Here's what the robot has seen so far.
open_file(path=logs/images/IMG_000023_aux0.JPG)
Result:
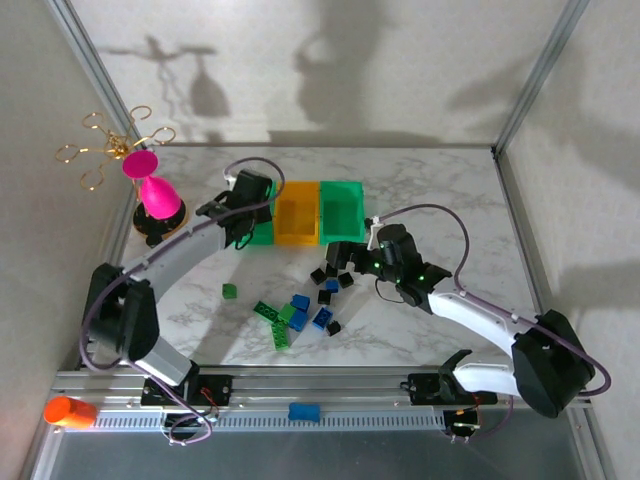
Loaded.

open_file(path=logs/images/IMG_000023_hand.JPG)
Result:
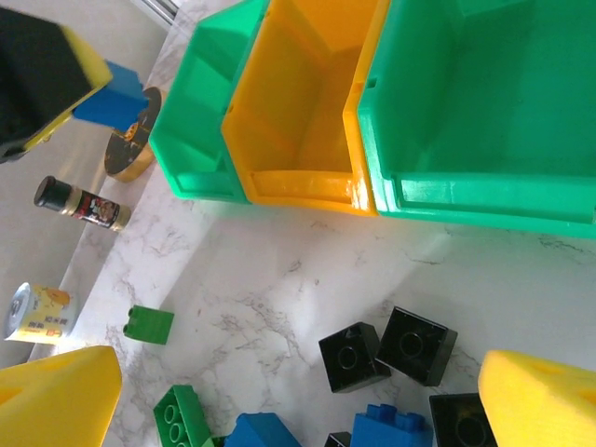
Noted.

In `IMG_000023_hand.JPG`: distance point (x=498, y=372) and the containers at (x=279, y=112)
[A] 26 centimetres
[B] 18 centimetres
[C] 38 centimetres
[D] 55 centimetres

A

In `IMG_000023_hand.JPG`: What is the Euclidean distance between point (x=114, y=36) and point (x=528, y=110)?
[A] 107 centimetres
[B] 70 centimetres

B

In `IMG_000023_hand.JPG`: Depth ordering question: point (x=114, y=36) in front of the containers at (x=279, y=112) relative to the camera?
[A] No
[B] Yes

A

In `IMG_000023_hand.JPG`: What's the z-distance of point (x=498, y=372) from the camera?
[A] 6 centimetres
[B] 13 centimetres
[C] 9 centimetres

C

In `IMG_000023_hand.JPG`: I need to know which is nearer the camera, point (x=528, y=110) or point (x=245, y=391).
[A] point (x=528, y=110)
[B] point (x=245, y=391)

A

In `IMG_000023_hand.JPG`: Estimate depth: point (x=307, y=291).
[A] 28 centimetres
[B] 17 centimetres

A

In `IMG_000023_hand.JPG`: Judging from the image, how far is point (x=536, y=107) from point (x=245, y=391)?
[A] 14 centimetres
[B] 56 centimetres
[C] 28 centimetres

C

